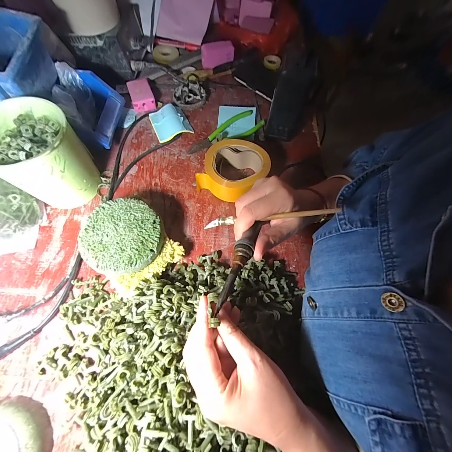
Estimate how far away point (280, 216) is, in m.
0.250
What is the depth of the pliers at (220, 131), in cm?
42.1
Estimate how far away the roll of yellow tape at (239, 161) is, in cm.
37.6
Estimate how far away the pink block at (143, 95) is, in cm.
45.3
